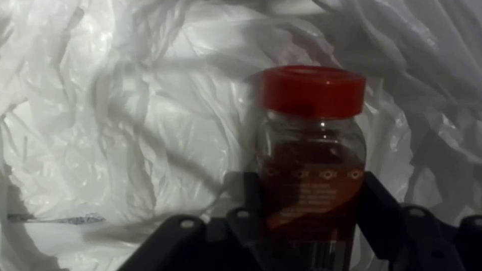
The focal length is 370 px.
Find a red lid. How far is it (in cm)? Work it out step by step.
Pixel: (307, 91)
Edge pixels: (262, 87), (363, 97)
Span in the image = sqrt((363 - 262)^2 + (97 - 87)^2) = 101 px
Actual span ≈ 4.0 cm
Depth = focal length * actual span / span in the image = 370 * 4.0 / 101 = 14.7 cm
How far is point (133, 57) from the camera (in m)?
0.167
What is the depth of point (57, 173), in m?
0.187
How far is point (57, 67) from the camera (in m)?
0.170
